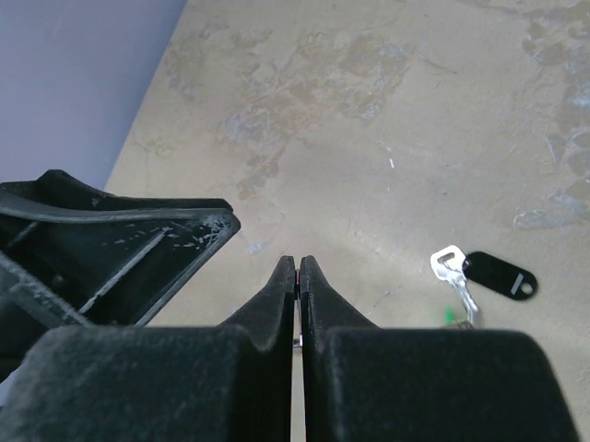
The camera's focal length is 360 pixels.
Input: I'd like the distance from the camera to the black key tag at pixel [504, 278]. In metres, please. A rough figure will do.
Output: 0.25 metres
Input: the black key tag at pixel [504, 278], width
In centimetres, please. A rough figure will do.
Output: 2 centimetres
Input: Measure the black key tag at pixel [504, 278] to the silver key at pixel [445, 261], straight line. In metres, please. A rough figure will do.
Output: 0.04 metres
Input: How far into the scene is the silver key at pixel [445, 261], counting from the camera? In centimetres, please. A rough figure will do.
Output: 27 centimetres
